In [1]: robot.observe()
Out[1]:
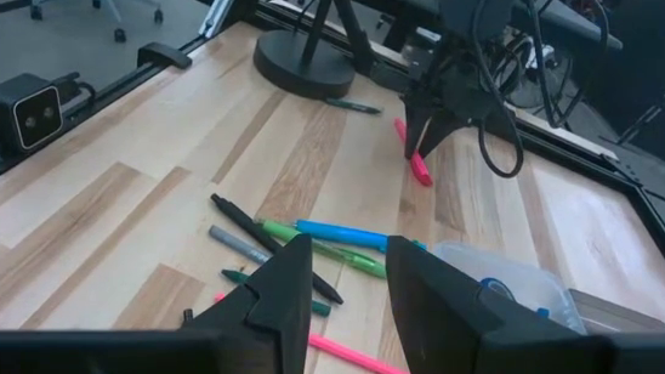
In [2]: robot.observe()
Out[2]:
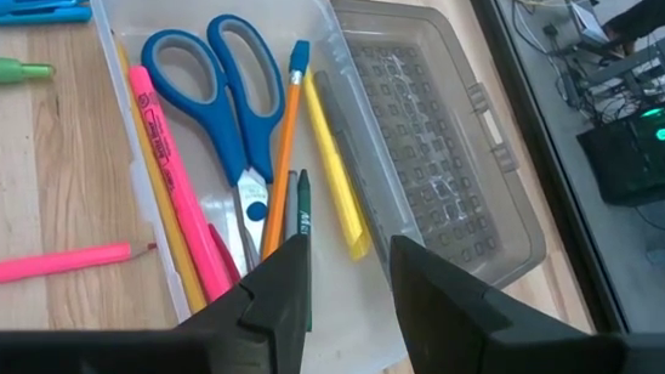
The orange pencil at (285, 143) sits 21.9 centimeters from the camera.
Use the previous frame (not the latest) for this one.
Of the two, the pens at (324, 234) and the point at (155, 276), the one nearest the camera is the point at (155, 276).
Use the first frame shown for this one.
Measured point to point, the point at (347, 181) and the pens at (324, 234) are 9.9 centimeters apart.
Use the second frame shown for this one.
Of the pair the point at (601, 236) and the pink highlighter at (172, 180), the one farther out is the point at (601, 236).
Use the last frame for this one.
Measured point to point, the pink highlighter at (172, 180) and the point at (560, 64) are 307.7 centimeters apart.
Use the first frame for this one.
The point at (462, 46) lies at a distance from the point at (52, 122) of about 40.9 centimeters.
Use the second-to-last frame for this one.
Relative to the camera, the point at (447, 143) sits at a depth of 59.4 centimeters.
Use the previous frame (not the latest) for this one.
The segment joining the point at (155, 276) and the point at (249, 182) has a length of 13.4 centimeters.
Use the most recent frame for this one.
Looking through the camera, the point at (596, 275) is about 36.4 centimeters away.
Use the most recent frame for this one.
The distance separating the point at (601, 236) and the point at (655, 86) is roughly 110.8 centimeters.
